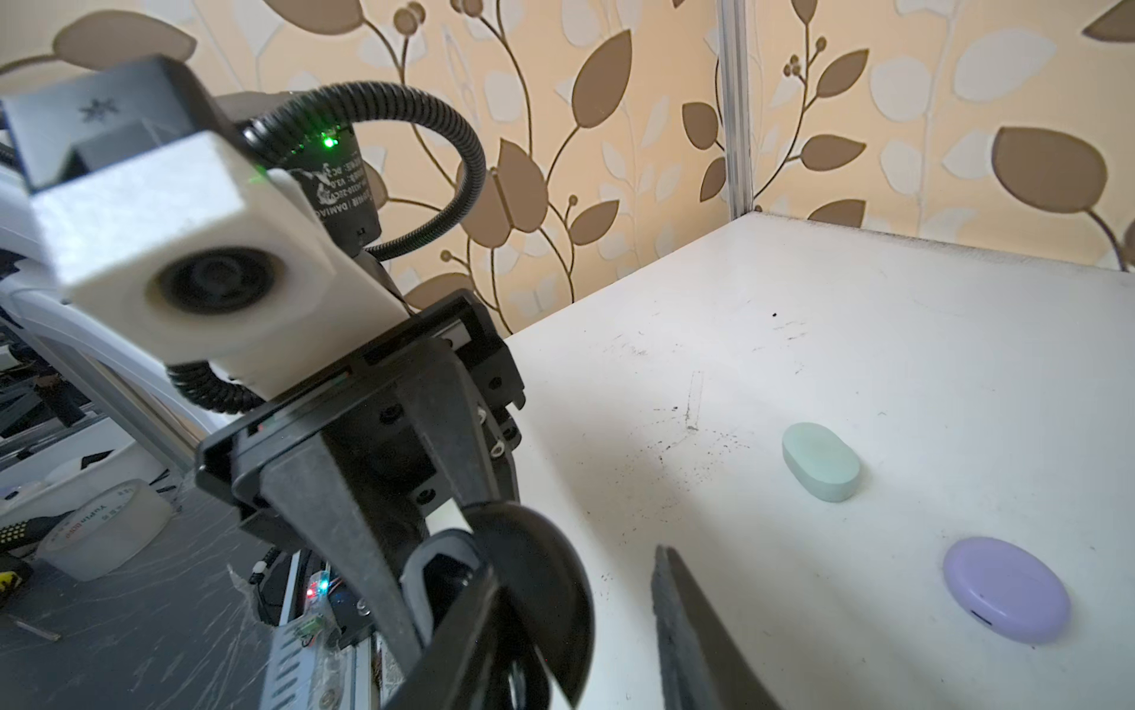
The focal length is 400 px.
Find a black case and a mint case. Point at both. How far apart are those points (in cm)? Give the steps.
Black case: pixel (539, 575), depth ≈ 9.0 cm
Mint case: pixel (820, 462), depth ≈ 29.9 cm
Difference in the image plane ≈ 19.1 cm
Depth difference = 29.9 − 9.0 = 20.9 cm
Distance = √(difference in the image plane² + depth difference²) = √(19.1² + 20.9²) = 28.3 cm
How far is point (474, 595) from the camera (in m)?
0.075
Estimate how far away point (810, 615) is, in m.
0.248
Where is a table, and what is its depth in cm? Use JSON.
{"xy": [799, 309], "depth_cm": 49.8}
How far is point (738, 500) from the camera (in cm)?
32.0
